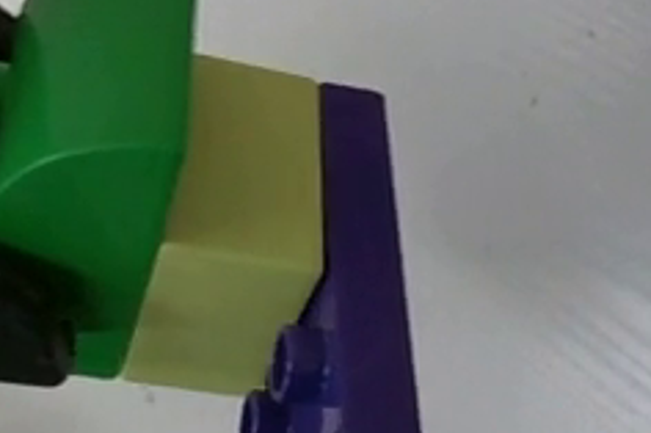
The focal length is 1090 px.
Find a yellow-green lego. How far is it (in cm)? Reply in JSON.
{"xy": [241, 255], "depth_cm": 12.3}
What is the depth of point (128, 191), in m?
0.113
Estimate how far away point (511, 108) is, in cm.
25.5
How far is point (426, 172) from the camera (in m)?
0.275
